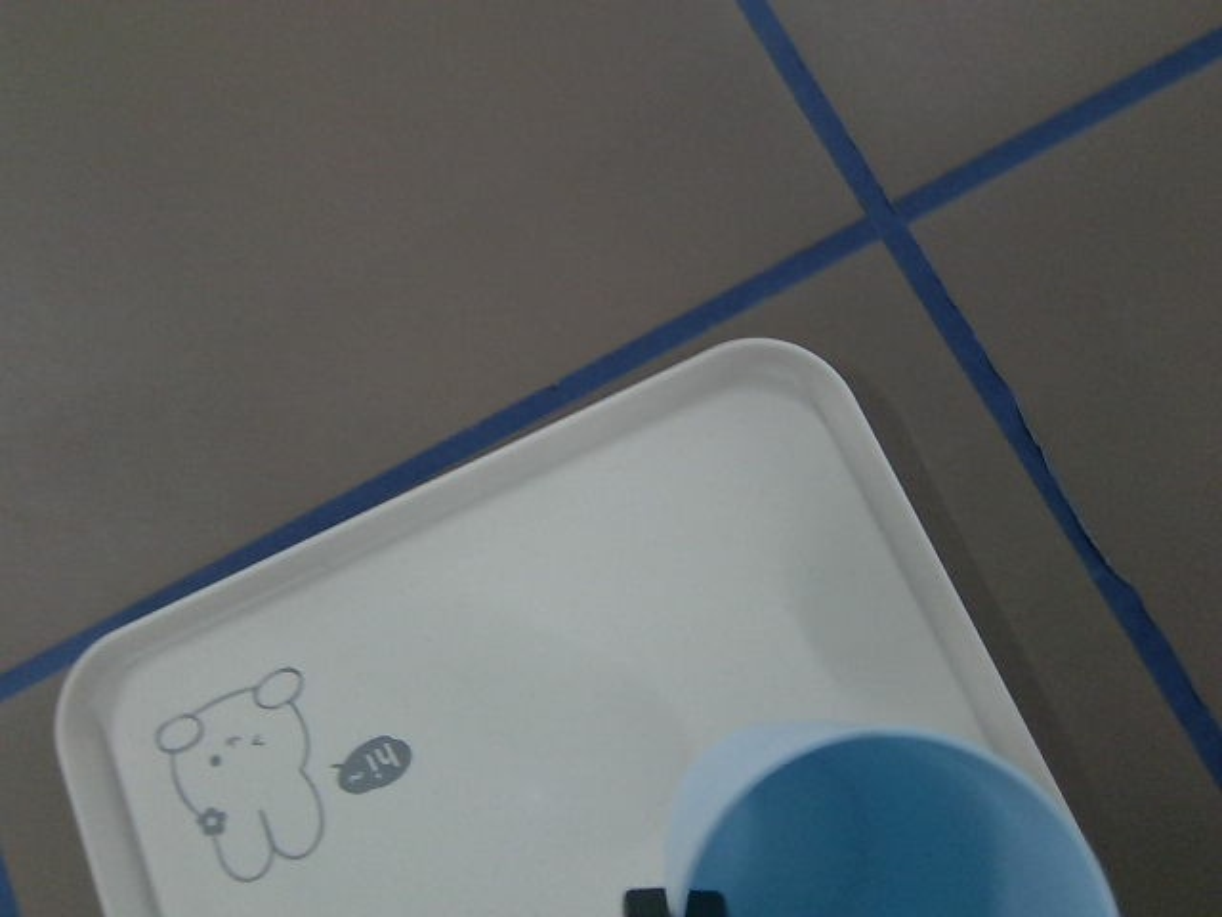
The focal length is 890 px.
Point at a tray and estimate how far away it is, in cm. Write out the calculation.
Pixel: (480, 614)
Edges: (66, 784), (939, 561)
Span in the image = sqrt((939 - 66)^2 + (784 - 561)^2) = 901 px
Physical span ≈ 31.6 cm
Depth = focal length * physical span / span in the image = 890 * 31.6 / 901 = 31.2 cm
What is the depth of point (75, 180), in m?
0.37
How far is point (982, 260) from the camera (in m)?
0.31
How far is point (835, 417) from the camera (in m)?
0.30
